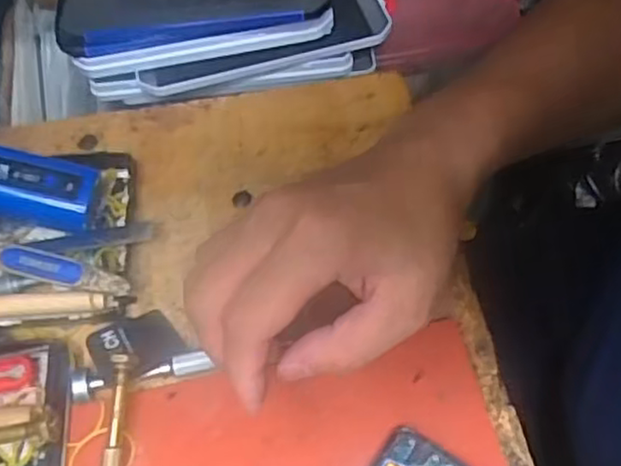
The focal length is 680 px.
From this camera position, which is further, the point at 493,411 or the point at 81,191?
the point at 81,191

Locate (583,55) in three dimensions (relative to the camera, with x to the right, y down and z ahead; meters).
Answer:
(0.144, -0.094, 0.352)

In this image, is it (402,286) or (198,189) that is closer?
(402,286)

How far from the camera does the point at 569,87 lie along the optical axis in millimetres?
352

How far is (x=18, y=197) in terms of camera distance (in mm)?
361

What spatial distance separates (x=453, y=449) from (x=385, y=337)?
0.083 meters

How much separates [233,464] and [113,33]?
10.57 inches

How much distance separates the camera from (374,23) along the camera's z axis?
1.513 ft

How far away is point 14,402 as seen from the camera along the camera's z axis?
337 mm

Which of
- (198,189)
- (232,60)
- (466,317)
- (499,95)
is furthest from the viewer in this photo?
(232,60)

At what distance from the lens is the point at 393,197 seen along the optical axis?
0.936ft

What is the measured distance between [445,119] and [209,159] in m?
0.158

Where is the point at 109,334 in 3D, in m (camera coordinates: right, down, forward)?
(-0.103, 0.052, 0.354)

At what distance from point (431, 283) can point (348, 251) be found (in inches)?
1.64

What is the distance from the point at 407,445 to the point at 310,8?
268 mm

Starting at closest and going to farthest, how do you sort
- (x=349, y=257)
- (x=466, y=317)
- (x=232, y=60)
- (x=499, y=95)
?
1. (x=349, y=257)
2. (x=499, y=95)
3. (x=466, y=317)
4. (x=232, y=60)

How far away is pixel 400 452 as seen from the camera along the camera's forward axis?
31.6 centimetres

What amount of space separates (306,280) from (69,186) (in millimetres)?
168

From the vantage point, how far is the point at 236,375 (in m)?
0.269

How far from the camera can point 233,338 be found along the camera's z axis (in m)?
0.262

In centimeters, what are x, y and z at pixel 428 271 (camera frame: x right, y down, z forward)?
(5.0, 1.6, 28.4)

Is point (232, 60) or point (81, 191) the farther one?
point (232, 60)

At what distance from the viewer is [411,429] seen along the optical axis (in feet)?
1.059
